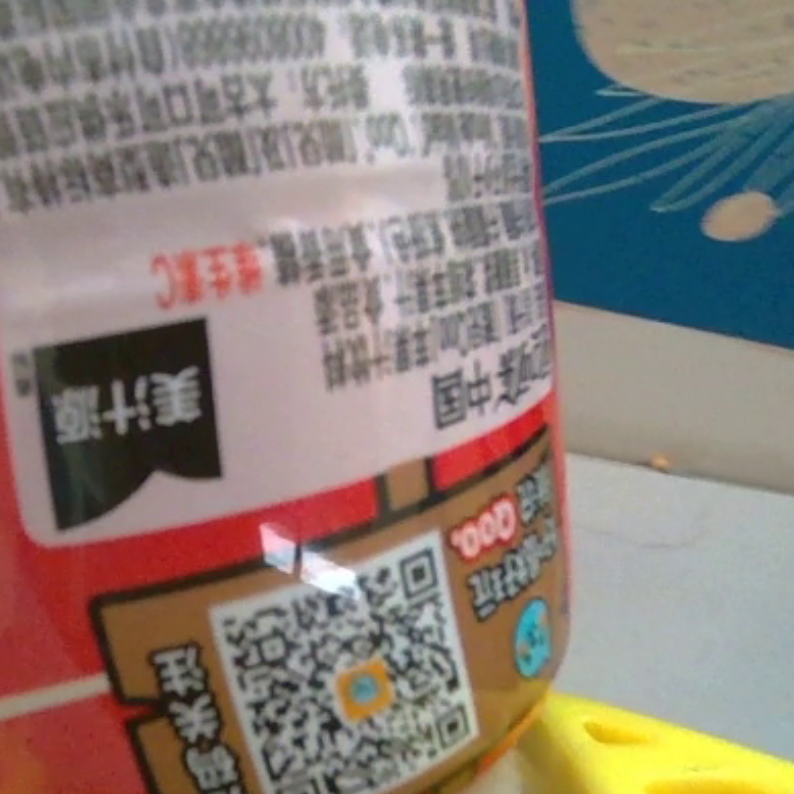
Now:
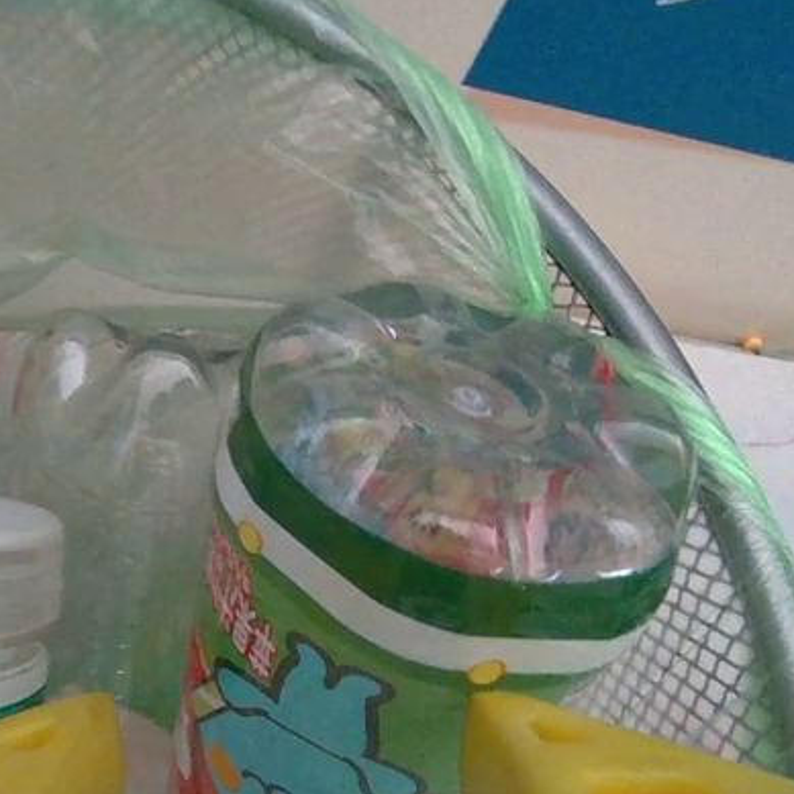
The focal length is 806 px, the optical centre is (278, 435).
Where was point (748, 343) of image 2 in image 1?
[654, 463]
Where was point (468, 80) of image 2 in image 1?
hidden
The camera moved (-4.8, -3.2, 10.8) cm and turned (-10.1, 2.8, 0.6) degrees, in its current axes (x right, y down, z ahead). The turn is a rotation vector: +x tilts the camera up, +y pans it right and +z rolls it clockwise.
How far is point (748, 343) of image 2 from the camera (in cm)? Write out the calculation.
In image 1: (654, 463)
Lens distortion: small
Without the rotation = (654, 463) rotated by (10.1, -2.8, -0.6) degrees = (610, 317)
Shift in x = 610 − 748 = -138 px
Pixels from centre = 610 − 278 = 332 px
Depth = (focal length × move right − pixels from centre × move ahead) / shift = (806 × (-4.8) − 332 × 10.8) / (-138) = (-3868.8 − 3585.6) / (-138) = -7454.4 / (-138) = 54.0 cm
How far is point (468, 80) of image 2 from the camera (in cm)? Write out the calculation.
In image 1: hidden, so can't triangulate
Depth ≈ 36.8 cm
